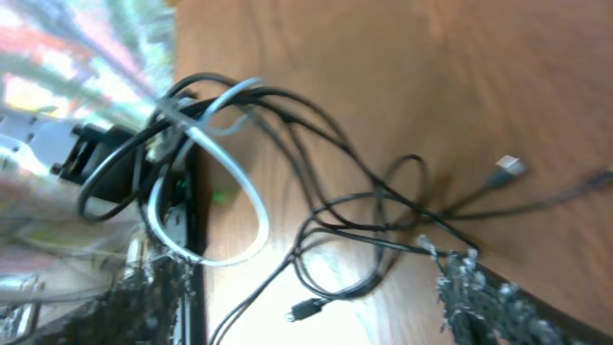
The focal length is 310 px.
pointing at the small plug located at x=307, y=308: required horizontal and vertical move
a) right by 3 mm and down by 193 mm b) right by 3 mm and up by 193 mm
a
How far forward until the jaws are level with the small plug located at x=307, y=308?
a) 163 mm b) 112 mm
a
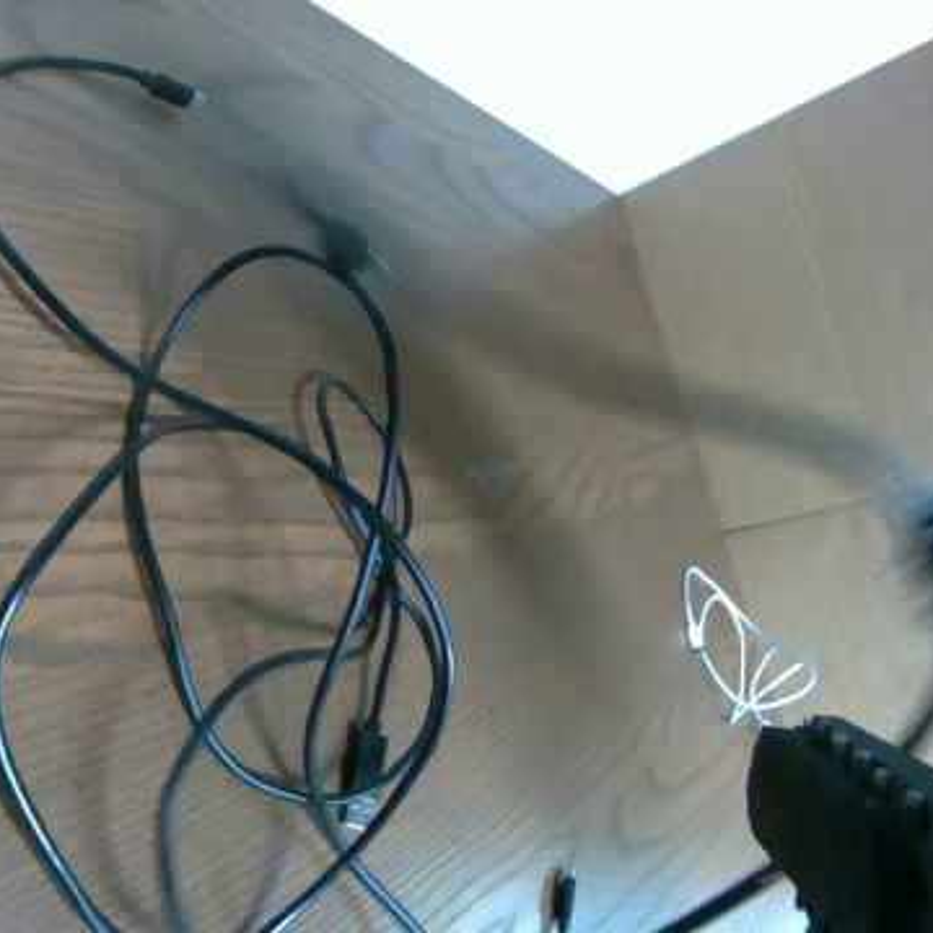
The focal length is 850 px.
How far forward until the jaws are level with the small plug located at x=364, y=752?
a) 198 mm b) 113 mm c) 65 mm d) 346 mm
a
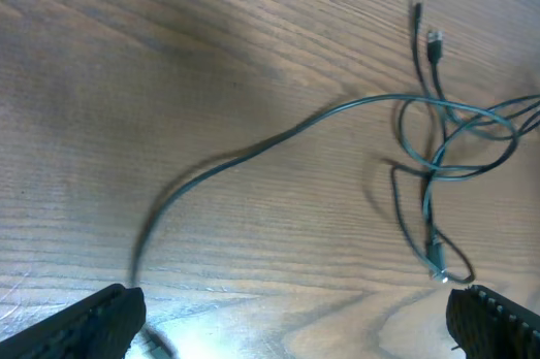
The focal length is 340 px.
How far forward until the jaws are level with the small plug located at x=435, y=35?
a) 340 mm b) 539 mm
a
